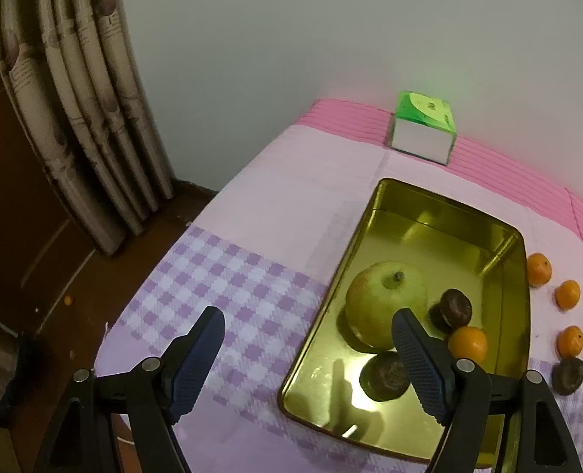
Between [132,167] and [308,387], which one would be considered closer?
[308,387]

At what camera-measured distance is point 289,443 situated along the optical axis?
15.4cm

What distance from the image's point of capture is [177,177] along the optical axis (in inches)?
40.53

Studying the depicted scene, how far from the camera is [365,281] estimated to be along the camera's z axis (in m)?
0.18

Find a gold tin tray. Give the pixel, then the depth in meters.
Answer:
[517,293], 0.181 meters

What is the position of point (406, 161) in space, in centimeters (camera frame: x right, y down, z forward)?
(16.7, -11.1, 35.2)

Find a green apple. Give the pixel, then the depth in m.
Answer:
[386, 303], 0.162 m

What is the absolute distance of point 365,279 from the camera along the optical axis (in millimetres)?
177

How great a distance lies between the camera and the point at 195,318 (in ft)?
0.73

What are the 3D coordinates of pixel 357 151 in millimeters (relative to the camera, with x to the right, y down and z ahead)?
(96, -127, 369)

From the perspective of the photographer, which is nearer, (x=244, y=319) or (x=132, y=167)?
(x=244, y=319)

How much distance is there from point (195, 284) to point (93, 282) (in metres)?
0.93

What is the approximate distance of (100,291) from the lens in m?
0.81

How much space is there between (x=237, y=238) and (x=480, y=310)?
0.860 ft

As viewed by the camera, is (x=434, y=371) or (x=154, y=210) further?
(x=154, y=210)

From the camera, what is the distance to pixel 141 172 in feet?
2.85

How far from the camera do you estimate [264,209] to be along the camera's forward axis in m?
0.30

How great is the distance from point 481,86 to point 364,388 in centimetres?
48.8

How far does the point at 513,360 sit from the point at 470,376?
0.17 meters
